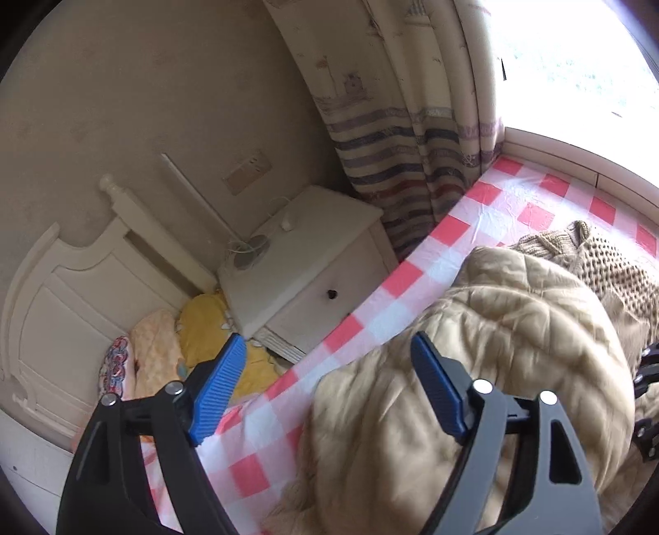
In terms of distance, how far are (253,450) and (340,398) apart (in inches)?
6.17

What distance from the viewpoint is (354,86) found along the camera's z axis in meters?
0.54

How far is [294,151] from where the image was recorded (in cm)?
84.7

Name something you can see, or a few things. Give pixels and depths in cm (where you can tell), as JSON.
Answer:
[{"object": "knitted beige garment", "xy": [609, 263]}, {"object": "tan quilted coat", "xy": [494, 337]}, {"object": "red-and-white checked cloth", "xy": [486, 217], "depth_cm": 34.8}]

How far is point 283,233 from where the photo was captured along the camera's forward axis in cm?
81.2

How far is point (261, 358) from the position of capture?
642mm

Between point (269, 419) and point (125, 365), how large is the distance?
63.1cm

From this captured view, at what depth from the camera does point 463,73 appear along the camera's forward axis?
27.7 centimetres

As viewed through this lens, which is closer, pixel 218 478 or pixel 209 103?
pixel 218 478

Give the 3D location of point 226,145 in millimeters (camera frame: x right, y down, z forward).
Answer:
(-332, -413, 711)

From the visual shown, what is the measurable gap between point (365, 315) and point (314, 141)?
30.38 inches

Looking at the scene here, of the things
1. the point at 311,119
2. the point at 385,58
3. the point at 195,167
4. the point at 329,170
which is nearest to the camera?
the point at 385,58

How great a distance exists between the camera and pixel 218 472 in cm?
25.3

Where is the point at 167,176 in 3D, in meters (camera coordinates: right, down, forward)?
(-0.505, -0.302, 0.646)

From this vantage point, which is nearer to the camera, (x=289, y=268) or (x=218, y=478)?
(x=218, y=478)

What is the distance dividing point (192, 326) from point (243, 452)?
0.57 m

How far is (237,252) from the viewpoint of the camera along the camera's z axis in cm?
86.5

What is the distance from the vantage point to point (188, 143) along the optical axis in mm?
636
